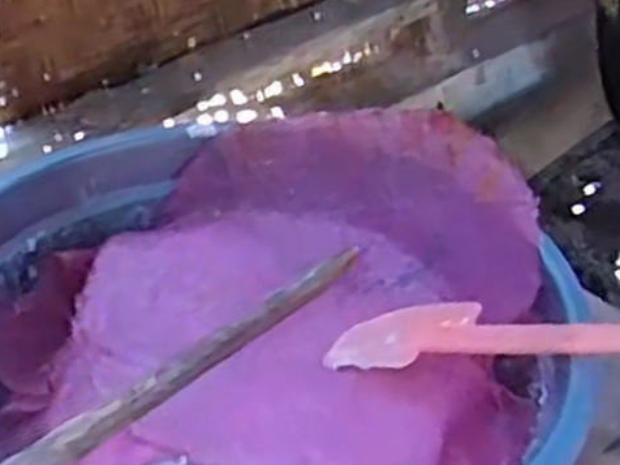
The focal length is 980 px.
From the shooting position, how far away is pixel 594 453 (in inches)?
26.89

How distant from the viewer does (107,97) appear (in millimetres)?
1129

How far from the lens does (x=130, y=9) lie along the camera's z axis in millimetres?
1106

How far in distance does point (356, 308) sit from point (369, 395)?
0.387 feet

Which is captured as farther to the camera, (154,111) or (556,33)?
(556,33)

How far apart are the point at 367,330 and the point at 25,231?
0.24 metres

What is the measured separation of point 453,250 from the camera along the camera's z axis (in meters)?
0.68

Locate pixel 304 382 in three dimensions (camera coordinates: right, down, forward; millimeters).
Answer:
(-4, 95, 615)

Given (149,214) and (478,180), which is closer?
(478,180)

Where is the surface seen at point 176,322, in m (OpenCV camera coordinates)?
(-0.090, 0.061, 0.670)

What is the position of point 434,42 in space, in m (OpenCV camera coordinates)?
(0.171, -0.259, 1.349)

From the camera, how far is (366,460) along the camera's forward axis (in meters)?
0.54

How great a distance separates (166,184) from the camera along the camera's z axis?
74.0 cm

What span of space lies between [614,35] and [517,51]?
0.962 ft

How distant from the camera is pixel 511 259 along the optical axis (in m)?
0.65

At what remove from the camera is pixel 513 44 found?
1.41 meters

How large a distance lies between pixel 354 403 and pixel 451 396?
0.211 feet

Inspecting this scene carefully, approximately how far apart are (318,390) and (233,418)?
56 mm

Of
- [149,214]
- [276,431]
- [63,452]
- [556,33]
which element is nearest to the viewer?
[63,452]

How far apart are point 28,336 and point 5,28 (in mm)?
439

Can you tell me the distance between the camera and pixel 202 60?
1.20 meters

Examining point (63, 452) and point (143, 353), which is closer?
point (63, 452)

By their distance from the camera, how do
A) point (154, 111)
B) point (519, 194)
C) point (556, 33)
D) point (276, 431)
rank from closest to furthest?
point (276, 431), point (519, 194), point (154, 111), point (556, 33)
